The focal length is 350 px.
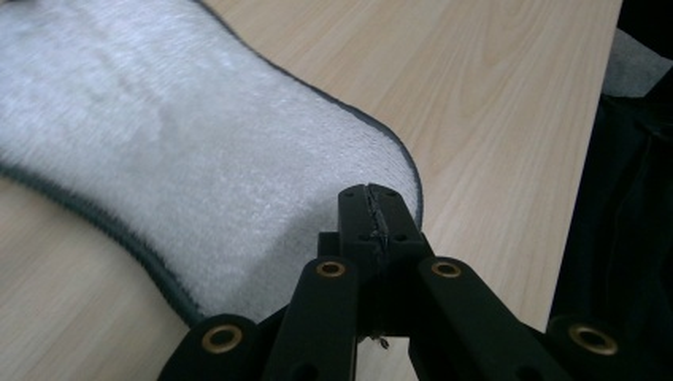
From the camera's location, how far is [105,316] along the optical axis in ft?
0.34

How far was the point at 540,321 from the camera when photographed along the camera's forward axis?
14.1 cm

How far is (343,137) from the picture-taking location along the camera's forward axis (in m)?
0.15

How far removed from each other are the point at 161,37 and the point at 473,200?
15.2 centimetres

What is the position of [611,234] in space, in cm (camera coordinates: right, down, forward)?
(18.0, 2.8, 22.3)

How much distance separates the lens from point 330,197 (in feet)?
0.45

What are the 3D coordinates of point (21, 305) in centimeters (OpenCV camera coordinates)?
(-9.2, 3.3, 9.9)

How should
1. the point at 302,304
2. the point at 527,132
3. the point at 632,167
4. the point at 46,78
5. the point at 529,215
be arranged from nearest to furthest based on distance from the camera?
the point at 302,304 → the point at 46,78 → the point at 529,215 → the point at 527,132 → the point at 632,167

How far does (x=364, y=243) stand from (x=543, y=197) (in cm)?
12.8

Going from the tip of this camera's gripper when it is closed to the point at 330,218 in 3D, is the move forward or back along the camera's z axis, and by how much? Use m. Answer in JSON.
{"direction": "forward", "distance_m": 0.021}

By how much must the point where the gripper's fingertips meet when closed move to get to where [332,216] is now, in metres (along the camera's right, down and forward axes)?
(-0.011, 0.003, 0.021)

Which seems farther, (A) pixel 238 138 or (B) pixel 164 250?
(A) pixel 238 138

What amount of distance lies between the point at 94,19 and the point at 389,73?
0.423 ft

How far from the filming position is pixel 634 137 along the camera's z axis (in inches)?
10.84

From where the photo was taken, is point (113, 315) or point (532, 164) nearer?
point (113, 315)

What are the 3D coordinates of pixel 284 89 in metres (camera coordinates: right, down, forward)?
(-0.022, -0.044, 0.149)

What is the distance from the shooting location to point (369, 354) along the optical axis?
0.388 feet

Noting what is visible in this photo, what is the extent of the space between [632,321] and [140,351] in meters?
0.26

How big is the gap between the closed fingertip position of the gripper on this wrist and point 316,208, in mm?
27

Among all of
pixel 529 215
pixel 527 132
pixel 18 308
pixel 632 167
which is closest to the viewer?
pixel 18 308

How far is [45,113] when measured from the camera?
0.12 metres

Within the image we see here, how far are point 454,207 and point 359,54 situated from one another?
0.283 feet

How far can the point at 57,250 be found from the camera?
106 millimetres

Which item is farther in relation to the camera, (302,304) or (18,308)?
(18,308)

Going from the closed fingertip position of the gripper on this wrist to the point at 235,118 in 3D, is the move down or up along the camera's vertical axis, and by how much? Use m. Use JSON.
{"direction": "up", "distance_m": 0.037}

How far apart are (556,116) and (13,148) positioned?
0.795 feet

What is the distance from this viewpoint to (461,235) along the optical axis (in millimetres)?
145
